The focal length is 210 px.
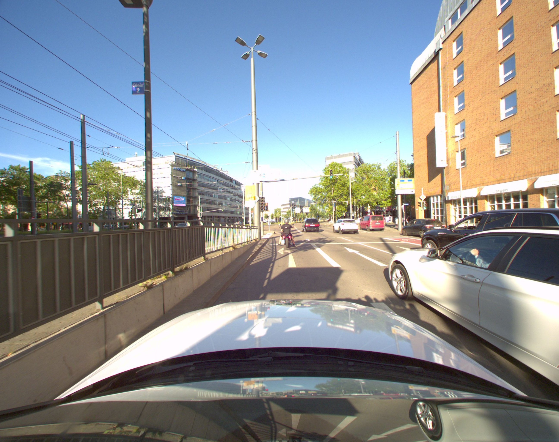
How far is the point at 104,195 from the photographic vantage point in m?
55.3

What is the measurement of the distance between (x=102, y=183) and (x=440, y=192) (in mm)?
79961

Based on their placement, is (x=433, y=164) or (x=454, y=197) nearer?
(x=454, y=197)

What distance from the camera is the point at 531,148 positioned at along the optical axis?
1472cm

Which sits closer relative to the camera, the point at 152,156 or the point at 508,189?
the point at 152,156

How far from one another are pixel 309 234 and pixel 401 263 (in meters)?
17.4

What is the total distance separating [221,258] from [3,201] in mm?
70325

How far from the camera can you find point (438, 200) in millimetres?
24630

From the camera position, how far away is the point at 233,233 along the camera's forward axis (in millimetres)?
8052

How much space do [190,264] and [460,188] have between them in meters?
25.9

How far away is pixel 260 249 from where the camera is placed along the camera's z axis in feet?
34.9

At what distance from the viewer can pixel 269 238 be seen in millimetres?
16613

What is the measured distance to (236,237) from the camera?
8490 millimetres

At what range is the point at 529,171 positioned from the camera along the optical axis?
14879mm

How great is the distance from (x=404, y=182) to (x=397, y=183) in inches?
30.5

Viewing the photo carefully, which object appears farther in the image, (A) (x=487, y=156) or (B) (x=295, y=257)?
(A) (x=487, y=156)

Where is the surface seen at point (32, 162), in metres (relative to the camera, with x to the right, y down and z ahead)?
(-38.08, -8.54, 31.75)

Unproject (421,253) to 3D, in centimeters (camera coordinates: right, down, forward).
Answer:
(233, 56, 352)

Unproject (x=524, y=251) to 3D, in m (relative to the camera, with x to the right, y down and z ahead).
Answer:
(2.33, 0.30, 2.02)

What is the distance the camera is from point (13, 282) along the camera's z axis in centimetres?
155

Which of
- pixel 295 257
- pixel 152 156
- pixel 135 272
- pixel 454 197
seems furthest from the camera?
pixel 454 197

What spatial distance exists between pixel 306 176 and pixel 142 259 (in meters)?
23.2

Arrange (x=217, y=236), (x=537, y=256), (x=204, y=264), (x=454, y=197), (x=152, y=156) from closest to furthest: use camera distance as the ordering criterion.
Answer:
1. (x=537, y=256)
2. (x=152, y=156)
3. (x=204, y=264)
4. (x=217, y=236)
5. (x=454, y=197)
